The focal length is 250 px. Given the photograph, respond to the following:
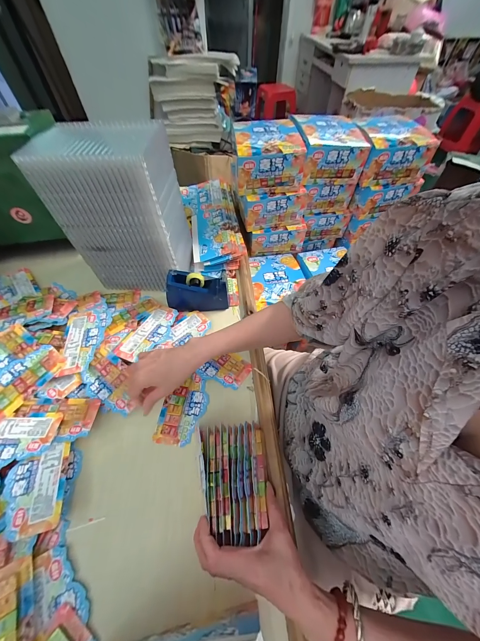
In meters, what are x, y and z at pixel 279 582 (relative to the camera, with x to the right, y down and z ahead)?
(0.045, 0.296, 0.278)

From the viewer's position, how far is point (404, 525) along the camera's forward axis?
0.22 metres

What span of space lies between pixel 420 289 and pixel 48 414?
1.785 feet

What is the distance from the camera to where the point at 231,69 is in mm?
1473

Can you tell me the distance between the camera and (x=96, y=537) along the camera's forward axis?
13.55 inches

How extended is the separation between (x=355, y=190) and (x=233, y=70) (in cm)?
148.3

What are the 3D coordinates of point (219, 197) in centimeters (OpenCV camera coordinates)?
(-6.1, -36.3, 72.7)

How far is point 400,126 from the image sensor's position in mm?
588

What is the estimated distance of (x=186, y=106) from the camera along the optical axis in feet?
5.03

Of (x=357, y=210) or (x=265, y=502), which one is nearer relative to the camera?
(x=265, y=502)

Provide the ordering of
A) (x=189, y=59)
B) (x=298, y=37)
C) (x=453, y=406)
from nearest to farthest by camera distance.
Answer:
(x=453, y=406), (x=189, y=59), (x=298, y=37)

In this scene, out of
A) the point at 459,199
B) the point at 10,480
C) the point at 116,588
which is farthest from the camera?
the point at 10,480

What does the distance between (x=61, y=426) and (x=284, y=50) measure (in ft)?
8.82

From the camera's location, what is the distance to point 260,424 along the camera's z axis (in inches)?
16.65

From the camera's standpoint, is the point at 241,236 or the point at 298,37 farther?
the point at 298,37

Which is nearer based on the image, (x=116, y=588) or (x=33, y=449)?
(x=116, y=588)

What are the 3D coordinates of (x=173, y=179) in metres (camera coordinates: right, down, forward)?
(-0.137, -0.292, 0.508)

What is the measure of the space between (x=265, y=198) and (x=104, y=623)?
30.08 inches

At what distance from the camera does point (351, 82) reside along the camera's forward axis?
5.001 feet

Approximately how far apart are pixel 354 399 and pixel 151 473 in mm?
333

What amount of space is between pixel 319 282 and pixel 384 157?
16.80 inches

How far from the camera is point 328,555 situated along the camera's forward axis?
369mm

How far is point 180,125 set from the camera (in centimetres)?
157.6
